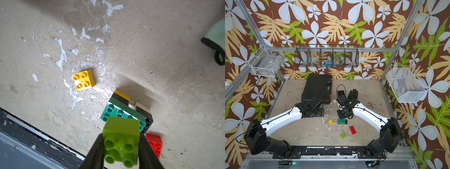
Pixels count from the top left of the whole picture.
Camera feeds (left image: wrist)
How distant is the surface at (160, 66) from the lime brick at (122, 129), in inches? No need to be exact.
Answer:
5 inches.
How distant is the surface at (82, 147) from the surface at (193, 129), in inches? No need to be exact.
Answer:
10 inches.
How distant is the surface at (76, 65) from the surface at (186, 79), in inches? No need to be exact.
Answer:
8 inches.
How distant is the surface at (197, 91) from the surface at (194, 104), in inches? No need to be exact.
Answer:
1 inch.
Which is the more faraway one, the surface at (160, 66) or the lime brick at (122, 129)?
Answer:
The surface at (160, 66).
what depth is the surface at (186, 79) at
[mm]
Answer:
161 millimetres.
